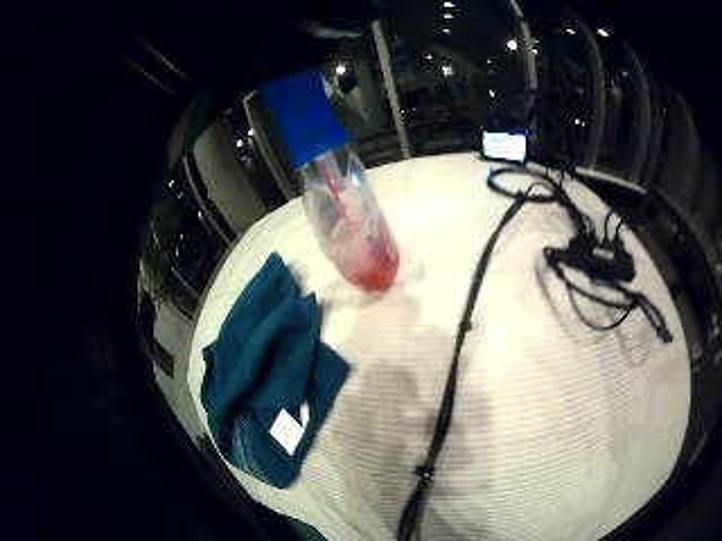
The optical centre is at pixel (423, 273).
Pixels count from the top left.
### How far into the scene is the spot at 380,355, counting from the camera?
Around 15.9 centimetres.

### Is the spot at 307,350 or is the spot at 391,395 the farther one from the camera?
The spot at 307,350.

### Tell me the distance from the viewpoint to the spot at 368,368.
Around 15.2 centimetres.

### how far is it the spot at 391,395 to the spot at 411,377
Around 2.5 centimetres.

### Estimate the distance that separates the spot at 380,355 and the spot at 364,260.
Around 9.0 centimetres.

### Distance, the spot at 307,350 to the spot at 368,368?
Around 7.0 centimetres.

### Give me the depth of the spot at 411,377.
Around 14.2 centimetres.

